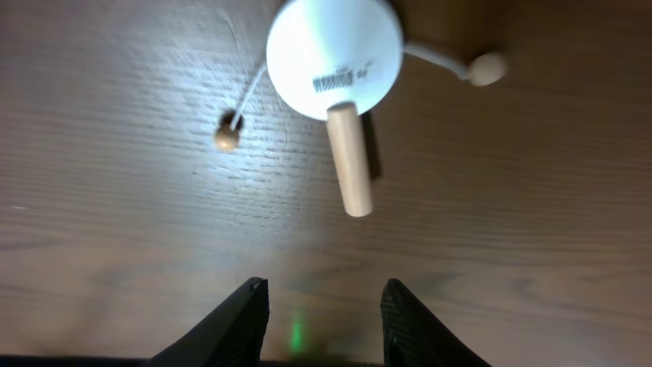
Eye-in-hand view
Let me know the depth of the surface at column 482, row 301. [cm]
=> Approx. 27.4 cm.
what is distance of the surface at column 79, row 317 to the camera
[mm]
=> Approx. 266 mm.
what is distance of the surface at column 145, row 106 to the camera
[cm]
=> Approx. 14.3 cm.
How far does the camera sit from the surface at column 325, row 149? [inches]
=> Approx. 6.4 in.
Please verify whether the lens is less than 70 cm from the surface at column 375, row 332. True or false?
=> True.
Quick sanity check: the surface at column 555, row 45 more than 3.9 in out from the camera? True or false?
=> True.
